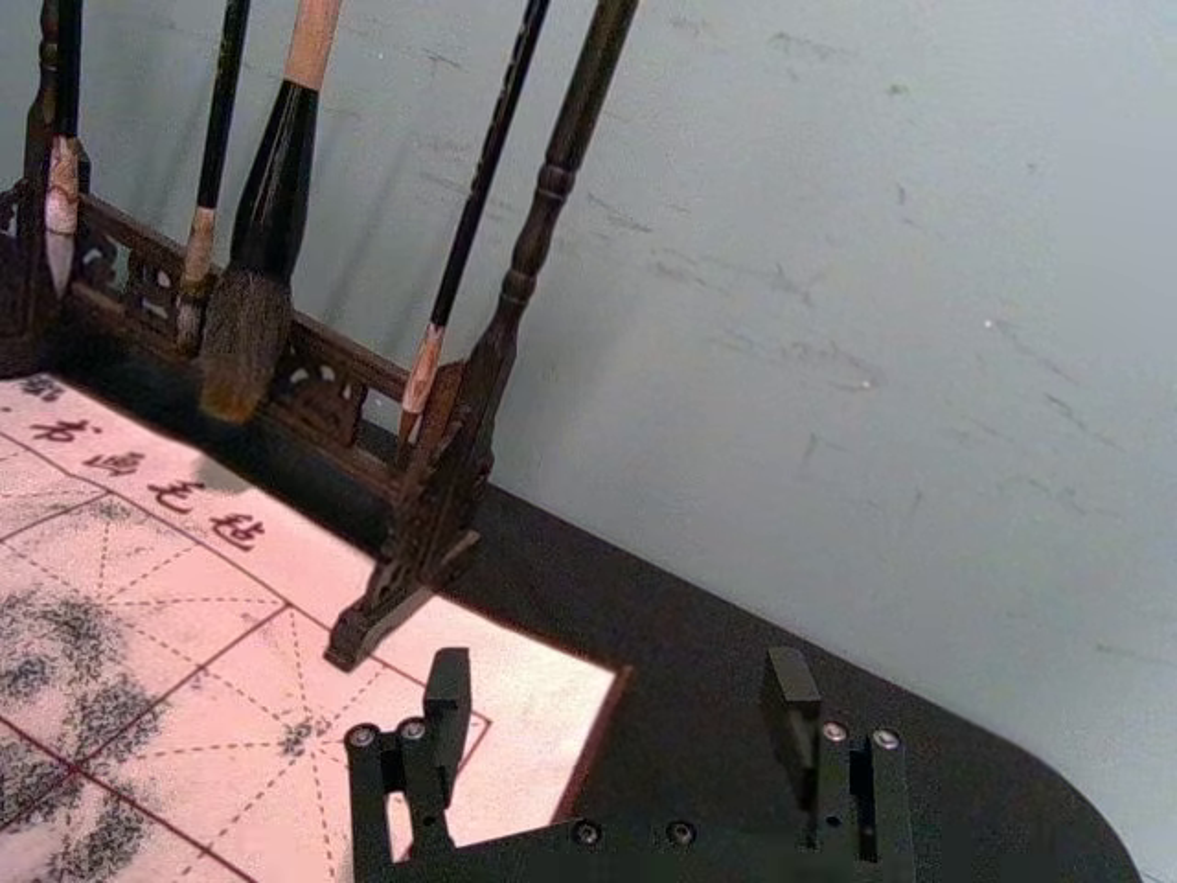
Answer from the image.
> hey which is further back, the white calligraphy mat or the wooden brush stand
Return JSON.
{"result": "wooden brush stand"}
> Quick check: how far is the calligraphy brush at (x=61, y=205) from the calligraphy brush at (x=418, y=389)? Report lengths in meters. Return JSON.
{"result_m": 0.20}
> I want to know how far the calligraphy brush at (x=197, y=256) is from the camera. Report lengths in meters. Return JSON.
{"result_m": 0.31}
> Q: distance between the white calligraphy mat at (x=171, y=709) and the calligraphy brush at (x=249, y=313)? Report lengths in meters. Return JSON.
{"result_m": 0.15}
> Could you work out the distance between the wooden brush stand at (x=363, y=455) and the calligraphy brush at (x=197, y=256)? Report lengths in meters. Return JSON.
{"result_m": 0.11}
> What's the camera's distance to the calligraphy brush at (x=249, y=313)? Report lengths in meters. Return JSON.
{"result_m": 0.29}
